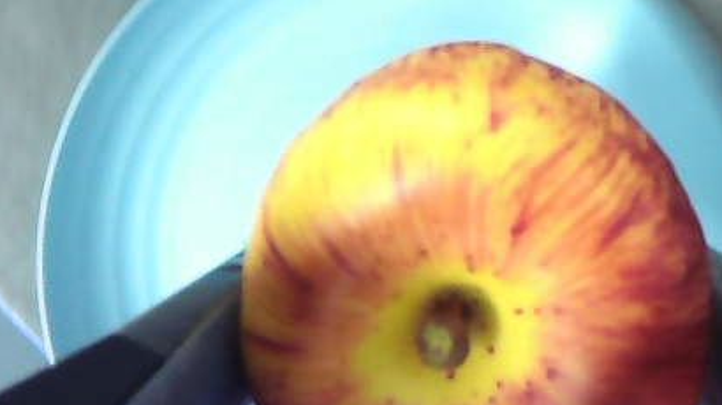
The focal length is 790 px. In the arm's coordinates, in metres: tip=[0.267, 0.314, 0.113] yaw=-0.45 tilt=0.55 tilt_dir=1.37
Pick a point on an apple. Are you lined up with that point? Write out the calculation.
Apple: pixel (479, 279)
Where the gripper would land: (476, 261)
Offset right in the picture ~ 0.006 m
Offset up in the picture ~ -0.001 m
Picture right, in the arm's axes = (cos(yaw), sin(yaw)) = (cos(-0.45), sin(-0.45)) = (0.900, -0.435)
Picture up, in the arm's axes = (-sin(yaw), cos(yaw)) = (0.435, 0.900)
Move = offset right * picture right + offset up * picture up = 0.006 * (0.900, -0.435) + (-0.001) * (0.435, 0.900) = (0.005, -0.004) m
Target = tip + move = (0.267, 0.314) + (0.005, -0.004) = (0.272, 0.310) m
Length of the move = sqrt(0.005**2 + (-0.004)**2) = 0.006 m
Lined up (within 0.02 m)? 0.006 < 0.02, so yes
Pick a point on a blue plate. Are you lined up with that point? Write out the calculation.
Blue plate: pixel (166, 147)
Where the gripper would land: (476, 261)
Offset right in the picture ~ -0.109 m
Offset up in the picture ~ 0.030 m
Picture right, in the arm's axes = (cos(yaw), sin(yaw)) = (cos(-0.45), sin(-0.45)) = (0.900, -0.435)
Picture up, in the arm's axes = (-sin(yaw), cos(yaw)) = (0.435, 0.900)
Move = offset right * picture right + offset up * picture up = -0.109 * (0.900, -0.435) + 0.030 * (0.435, 0.900) = (-0.085, 0.074) m
Target = tip + move = (0.267, 0.314) + (-0.085, 0.074) = (0.182, 0.388) m
Length of the move = sqrt((-0.085)**2 + 0.074**2) = 0.113 m
Lined up (within 0.02 m)? 0.113 >= 0.02, so no
